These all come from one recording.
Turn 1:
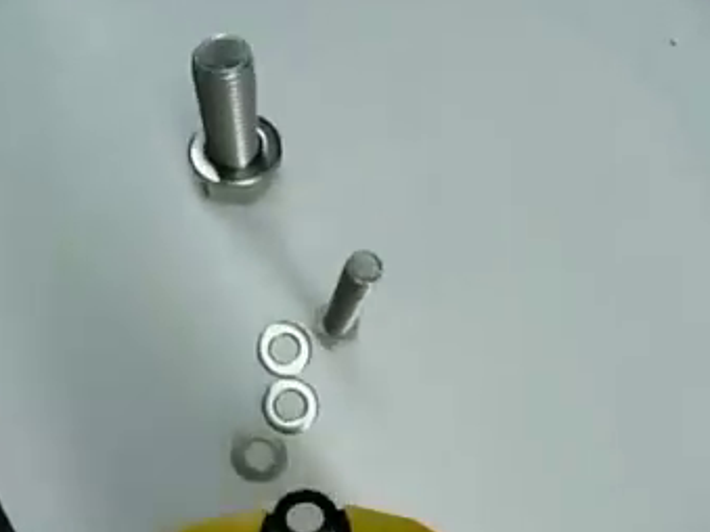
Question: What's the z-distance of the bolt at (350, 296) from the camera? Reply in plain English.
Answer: The z-distance from the camera to the bolt at (350, 296) is 12.0 centimeters.

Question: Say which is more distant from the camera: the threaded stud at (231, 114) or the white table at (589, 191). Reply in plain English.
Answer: Comparing how far the threaded stud at (231, 114) and the white table at (589, 191) are from the camera, the farther is the white table.

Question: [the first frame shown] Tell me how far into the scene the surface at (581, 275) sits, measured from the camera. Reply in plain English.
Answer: From where the picture was taken, the surface at (581, 275) is about 19.1 centimeters away.

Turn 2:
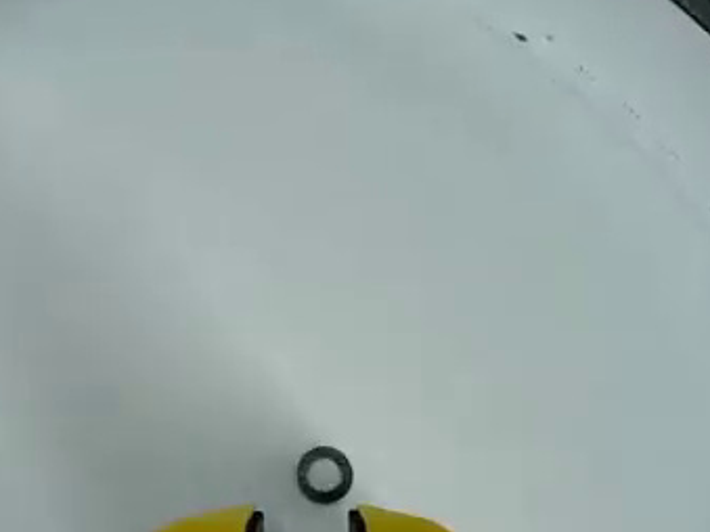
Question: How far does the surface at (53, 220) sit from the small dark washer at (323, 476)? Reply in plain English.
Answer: The straight-line distance between the small dark washer at (323, 476) and the surface at (53, 220) is 15.5 centimeters.

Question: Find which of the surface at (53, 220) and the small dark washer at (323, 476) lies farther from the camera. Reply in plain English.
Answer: Given the surface at (53, 220) and the small dark washer at (323, 476), the farther one from the lens is the surface at (53, 220).

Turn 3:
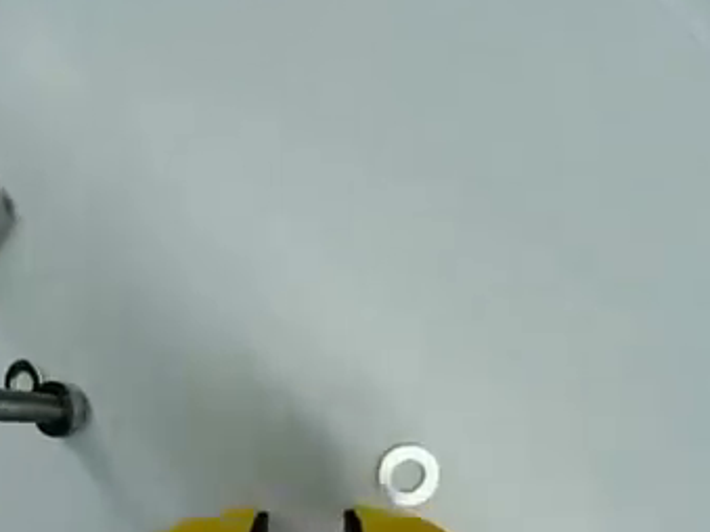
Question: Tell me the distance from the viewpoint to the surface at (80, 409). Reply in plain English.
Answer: In this image, the depth of the surface at (80, 409) is roughly 11.8 centimeters.

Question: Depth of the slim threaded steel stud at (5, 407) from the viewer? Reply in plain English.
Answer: Seen from the camera, the slim threaded steel stud at (5, 407) lies at a depth of 8.3 centimeters.

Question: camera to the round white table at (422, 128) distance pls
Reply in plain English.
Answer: The depth at the round white table at (422, 128) is 17.2 centimeters.

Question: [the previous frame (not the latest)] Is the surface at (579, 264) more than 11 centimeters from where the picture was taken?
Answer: Yes.

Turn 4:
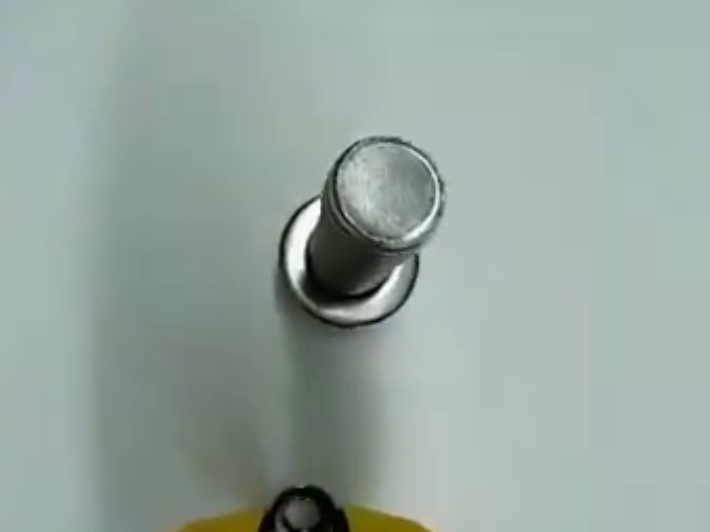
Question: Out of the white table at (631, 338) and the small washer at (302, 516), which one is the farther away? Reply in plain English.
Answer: Of the two, the white table at (631, 338) and the small washer at (302, 516), the farther is the white table.

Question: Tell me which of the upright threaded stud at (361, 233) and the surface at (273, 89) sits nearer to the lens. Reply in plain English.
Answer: Comparing how far the upright threaded stud at (361, 233) and the surface at (273, 89) are from the camera, the nearer is the upright threaded stud at (361, 233).

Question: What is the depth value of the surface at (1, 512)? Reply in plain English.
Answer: The camera is separated from the surface at (1, 512) by 9.7 centimeters.

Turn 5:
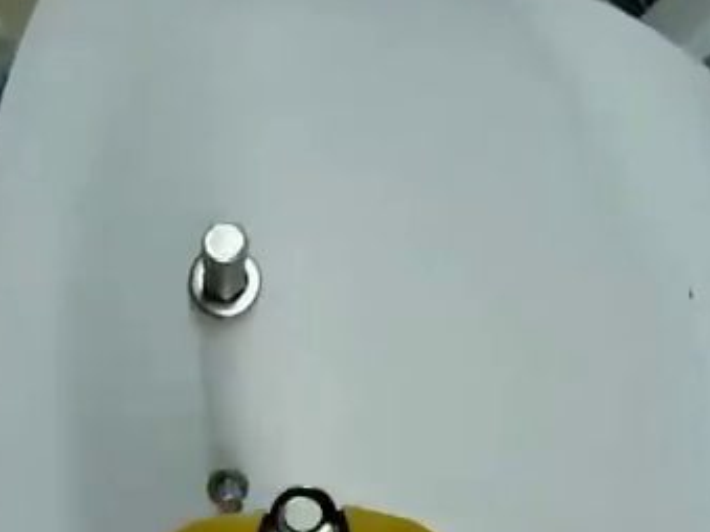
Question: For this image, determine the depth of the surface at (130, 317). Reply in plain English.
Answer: The distance from the camera to the surface at (130, 317) is 20.5 centimeters.

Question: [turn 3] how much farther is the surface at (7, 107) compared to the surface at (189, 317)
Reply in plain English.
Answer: The surface at (7, 107) sits deeper in the scene than the surface at (189, 317), by 2.7 centimeters.

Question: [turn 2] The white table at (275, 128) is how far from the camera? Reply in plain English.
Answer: Along the camera's viewing axis, the white table at (275, 128) is 20.1 centimeters out.

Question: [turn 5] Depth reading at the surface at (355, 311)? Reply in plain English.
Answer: From the lens, the surface at (355, 311) is about 24.2 centimeters away.

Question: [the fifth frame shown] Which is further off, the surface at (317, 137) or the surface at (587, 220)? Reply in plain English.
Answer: For the surface at (317, 137) versus the surface at (587, 220), the deeper object is the surface at (587, 220).

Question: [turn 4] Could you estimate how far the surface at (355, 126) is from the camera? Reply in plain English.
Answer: The depth at the surface at (355, 126) is 13.9 centimeters.

